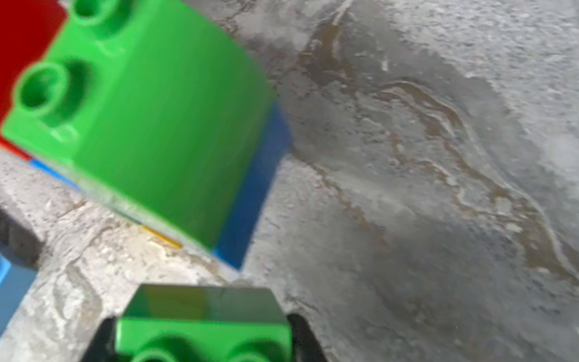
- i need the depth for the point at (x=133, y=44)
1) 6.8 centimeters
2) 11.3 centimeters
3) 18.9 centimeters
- 1) 6.8 centimeters
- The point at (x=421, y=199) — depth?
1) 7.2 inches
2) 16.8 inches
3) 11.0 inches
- 1) 7.2 inches
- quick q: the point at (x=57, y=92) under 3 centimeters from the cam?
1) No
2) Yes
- 1) No
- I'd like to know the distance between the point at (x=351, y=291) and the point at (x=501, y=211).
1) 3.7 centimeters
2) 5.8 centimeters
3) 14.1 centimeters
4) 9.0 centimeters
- 2) 5.8 centimeters
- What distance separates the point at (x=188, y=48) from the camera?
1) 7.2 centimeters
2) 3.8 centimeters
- 1) 7.2 centimeters
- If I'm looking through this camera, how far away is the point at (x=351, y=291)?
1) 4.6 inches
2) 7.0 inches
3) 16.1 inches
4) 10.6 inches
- 2) 7.0 inches
